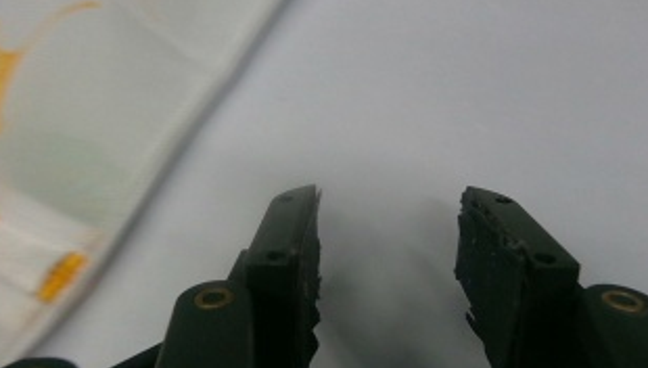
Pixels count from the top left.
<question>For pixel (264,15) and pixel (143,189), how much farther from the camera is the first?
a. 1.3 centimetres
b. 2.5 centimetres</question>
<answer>b.</answer>
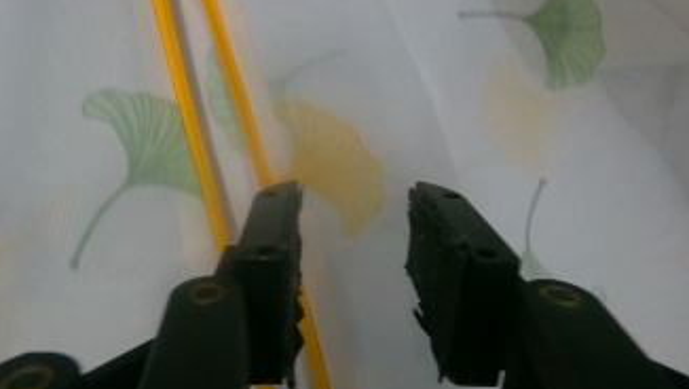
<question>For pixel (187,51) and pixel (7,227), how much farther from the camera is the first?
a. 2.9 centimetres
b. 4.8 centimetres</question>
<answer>a.</answer>
